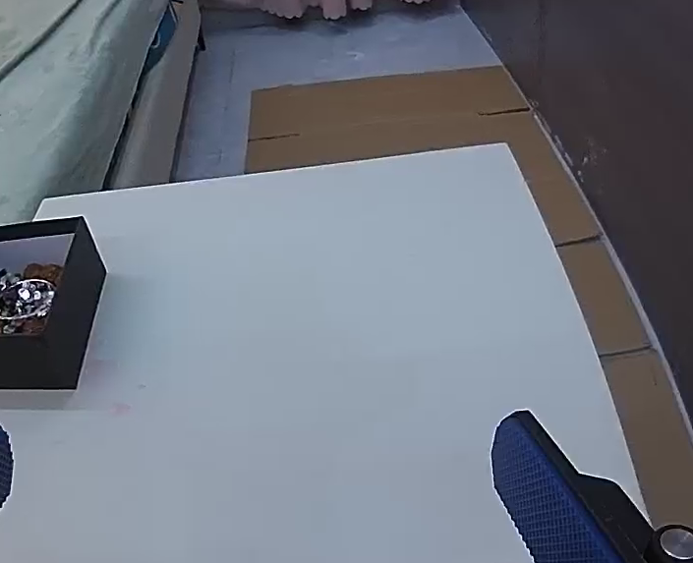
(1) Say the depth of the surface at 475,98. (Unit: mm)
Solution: Approx. 1428 mm.
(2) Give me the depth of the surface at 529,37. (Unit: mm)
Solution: Approx. 1302 mm.
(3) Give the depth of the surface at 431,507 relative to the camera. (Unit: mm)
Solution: Approx. 314 mm.
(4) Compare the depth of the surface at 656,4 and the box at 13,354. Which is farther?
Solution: The surface at 656,4.
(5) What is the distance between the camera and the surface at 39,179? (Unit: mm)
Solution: Approx. 590 mm.
